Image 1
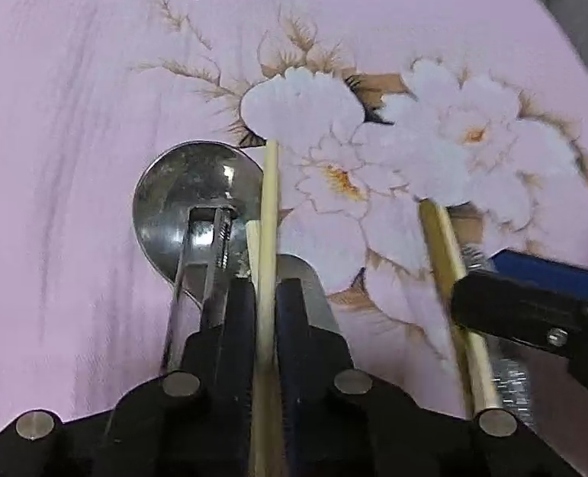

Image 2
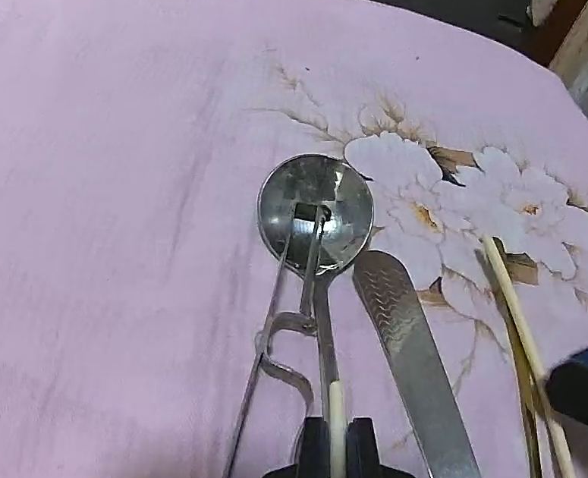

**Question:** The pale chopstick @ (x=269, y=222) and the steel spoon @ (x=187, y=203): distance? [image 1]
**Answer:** 2.5 cm

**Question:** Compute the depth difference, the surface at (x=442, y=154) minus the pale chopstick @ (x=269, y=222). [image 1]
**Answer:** 4.5 cm

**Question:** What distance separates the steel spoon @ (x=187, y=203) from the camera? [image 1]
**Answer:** 13.5 cm

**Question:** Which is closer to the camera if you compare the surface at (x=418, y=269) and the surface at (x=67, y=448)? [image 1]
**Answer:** The surface at (x=67, y=448)

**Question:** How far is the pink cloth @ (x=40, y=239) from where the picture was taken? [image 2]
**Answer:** 15.1 cm

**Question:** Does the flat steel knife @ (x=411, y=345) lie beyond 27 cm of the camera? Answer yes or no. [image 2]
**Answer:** No

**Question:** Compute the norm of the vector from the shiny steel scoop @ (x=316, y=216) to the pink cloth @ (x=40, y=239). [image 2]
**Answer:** 10.1 cm

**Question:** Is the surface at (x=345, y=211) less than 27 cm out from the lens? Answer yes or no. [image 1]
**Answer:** Yes

